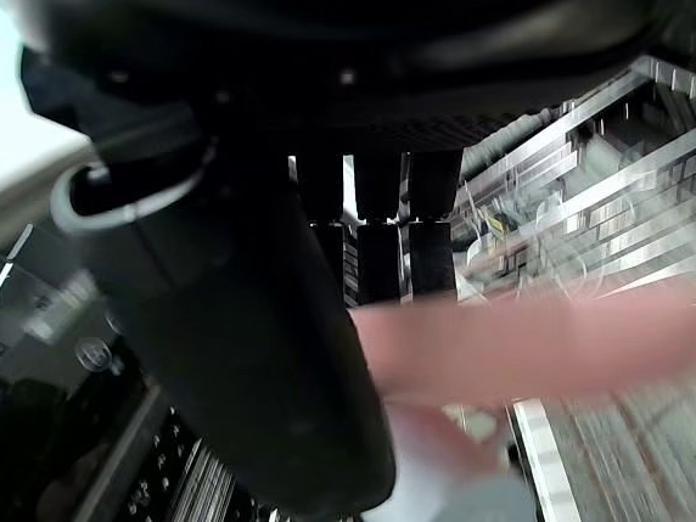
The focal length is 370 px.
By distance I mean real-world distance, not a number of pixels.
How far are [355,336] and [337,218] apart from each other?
0.188 feet

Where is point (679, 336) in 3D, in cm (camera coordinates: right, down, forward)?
(9.9, 2.2, 10.8)

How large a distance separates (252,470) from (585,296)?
106 mm

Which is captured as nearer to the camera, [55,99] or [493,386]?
[55,99]

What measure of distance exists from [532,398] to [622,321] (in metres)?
0.037

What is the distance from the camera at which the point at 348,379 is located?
0.223 feet

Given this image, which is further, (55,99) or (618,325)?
(618,325)

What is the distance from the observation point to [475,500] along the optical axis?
0.482 feet

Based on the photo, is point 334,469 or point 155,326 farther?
point 334,469

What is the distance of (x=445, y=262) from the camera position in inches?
4.67

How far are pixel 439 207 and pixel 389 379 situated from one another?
56 mm

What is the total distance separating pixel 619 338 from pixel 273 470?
10.2 centimetres

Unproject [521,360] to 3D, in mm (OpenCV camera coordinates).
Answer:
(48, 28, 102)

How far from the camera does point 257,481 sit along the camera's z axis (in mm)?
73

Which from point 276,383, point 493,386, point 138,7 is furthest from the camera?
point 493,386

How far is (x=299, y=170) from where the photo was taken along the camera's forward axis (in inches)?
4.11

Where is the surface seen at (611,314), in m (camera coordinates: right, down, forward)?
(0.079, 0.016, 0.110)

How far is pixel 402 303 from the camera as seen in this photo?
109 mm

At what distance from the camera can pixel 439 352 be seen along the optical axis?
0.097 m

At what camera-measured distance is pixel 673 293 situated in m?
0.117

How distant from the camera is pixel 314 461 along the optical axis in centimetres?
7.3

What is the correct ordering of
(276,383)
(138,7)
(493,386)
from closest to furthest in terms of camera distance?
1. (138,7)
2. (276,383)
3. (493,386)

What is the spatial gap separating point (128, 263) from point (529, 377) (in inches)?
3.95
